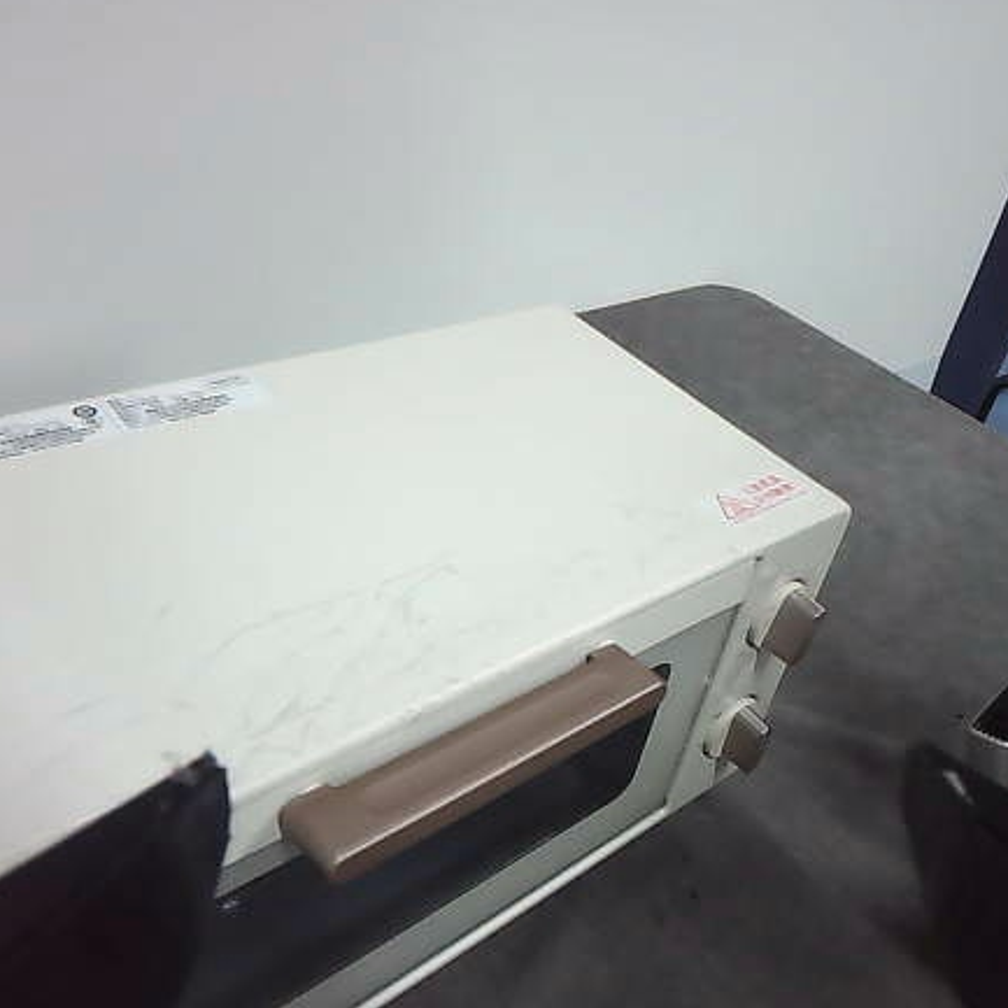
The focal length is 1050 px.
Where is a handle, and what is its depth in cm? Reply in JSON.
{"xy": [352, 827], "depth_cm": 29.9}
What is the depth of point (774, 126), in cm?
106.9
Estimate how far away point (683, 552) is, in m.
0.411
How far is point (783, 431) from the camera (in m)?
0.941
